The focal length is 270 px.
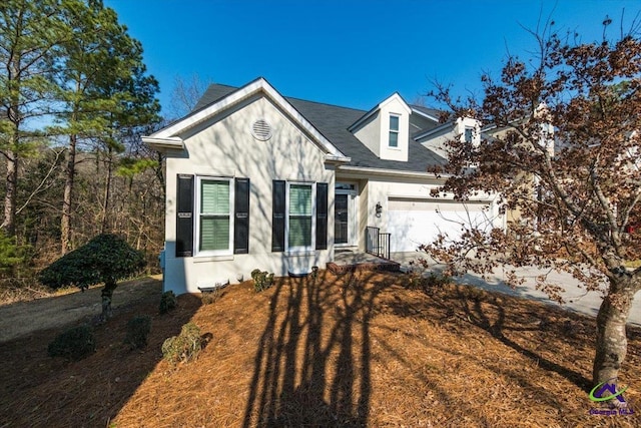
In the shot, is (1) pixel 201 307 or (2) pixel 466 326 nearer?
(2) pixel 466 326

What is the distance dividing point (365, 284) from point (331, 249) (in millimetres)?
1644

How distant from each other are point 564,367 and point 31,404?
5.90m

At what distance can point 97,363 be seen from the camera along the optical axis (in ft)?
11.8

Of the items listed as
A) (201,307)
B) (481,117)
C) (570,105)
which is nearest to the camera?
(570,105)

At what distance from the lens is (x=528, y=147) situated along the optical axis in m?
3.35

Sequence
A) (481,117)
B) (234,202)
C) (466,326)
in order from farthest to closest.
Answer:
(234,202) → (466,326) → (481,117)

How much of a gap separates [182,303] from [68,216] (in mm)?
8963

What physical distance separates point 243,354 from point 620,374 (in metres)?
4.22

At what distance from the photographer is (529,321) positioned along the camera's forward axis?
439 centimetres

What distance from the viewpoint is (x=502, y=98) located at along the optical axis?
3180 millimetres

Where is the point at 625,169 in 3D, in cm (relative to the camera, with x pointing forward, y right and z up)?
(288, 324, 47)

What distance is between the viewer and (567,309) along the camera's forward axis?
507 cm

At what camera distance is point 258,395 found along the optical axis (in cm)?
272

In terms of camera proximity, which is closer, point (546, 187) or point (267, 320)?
point (546, 187)

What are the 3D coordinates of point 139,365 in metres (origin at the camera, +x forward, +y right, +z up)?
(3.42, -2.29, -1.91)

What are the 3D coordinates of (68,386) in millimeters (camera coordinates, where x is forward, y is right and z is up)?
(3150, -2935, -2007)

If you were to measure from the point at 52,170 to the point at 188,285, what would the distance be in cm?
926

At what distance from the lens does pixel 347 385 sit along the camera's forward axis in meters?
2.80

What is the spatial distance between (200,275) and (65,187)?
29.8 ft

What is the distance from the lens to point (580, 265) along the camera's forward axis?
2646mm

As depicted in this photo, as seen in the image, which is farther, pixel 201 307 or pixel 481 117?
pixel 201 307

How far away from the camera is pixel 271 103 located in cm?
675
